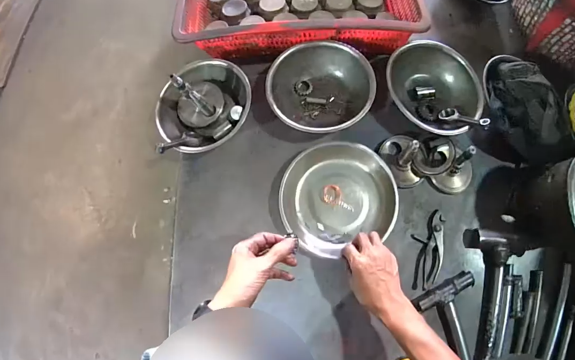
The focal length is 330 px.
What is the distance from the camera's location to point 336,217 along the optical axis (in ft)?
1.914

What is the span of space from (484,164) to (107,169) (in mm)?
815

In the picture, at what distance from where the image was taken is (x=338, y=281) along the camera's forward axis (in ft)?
1.833

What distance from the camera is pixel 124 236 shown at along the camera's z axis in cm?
64.0

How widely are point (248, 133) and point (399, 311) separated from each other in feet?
1.377

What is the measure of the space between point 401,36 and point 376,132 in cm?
20.8

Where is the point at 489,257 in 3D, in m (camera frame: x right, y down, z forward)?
(0.388, 0.127, 0.527)

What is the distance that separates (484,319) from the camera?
50.7cm

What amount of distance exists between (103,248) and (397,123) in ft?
2.234

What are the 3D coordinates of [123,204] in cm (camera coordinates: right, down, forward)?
(-35.7, 4.6, 65.6)

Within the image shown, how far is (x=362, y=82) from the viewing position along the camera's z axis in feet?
2.013

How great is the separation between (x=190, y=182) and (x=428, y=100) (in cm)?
50.1

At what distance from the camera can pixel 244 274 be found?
0.397 m

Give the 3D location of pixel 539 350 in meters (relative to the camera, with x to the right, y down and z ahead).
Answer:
(0.557, 0.318, 0.474)

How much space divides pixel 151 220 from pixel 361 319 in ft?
1.518

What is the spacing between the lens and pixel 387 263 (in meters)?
0.464

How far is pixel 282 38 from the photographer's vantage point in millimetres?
590

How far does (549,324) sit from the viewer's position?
0.487 metres
